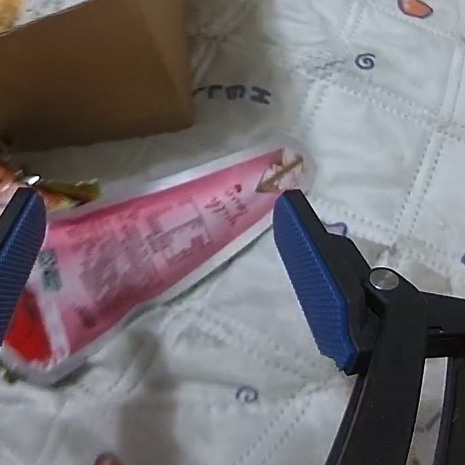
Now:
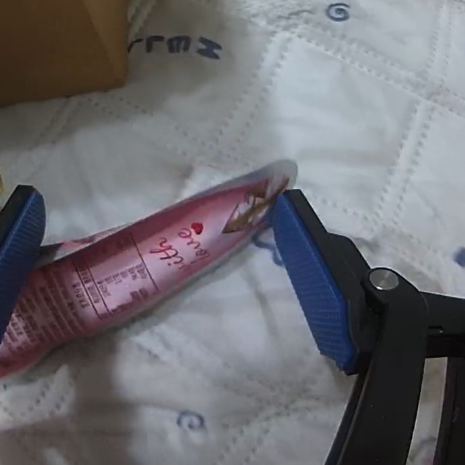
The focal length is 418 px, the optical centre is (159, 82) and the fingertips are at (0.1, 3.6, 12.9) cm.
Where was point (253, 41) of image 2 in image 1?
[296, 88]
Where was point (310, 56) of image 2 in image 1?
[342, 99]
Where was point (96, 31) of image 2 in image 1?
[173, 87]
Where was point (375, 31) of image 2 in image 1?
[395, 76]
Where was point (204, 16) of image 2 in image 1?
[255, 68]
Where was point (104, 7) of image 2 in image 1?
[177, 66]
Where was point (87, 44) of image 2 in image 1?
[164, 95]
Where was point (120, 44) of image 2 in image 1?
[187, 93]
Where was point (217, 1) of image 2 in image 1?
[265, 54]
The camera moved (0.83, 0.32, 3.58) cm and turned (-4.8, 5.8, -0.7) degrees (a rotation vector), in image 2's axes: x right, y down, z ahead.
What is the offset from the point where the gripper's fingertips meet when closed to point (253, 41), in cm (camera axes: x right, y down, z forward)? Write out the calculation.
Match in image 1: (296, 88)
Lens distortion: small
Without the rotation = (296, 88) rotated by (4.8, -5.8, 0.7) degrees = (251, 55)
Parallax in y = 55 − 41 = 14 px
Pixels from centre = 55 − 82 = -27 px
Depth = (focal length × move down − pixels from centre × move ahead) / parallax = (418 × 0.32 − (-27) × 3.58) / 14 = (133.76 − (-96.66)) / 14 = 230.42 / 14 = 16.5 cm
Right of the camera = (x − centre x) × depth / focal length = (253 − 159) × 16.5 / 418 = 3.7 cm
Down from the camera = (y − centre y) × depth / focal length = (41 − 82) × 16.5 / 418 = -1.6 cm
From the fingertips = (right, down, depth) − fingertips = (3.7, -1.6, 16.5) − (0.1, 3.6, 12.9) = (3.6, -5.2, 3.6) cm
Between the fingers? no
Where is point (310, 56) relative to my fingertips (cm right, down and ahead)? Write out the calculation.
Match in image 1: (342, 99)
Lens distortion: too large to triangulate
Estimated depth ≈ 15.0 cm
Right of the camera ≈ 5.7 cm
Down from the camera ≈ -1.0 cm
From the fingertips = (right, down, depth) − fingertips = (5.7, -1.0, 15.0) − (0.1, 3.6, 12.9) = (5.6, -4.6, 2.1) cm
Between the fingers? no
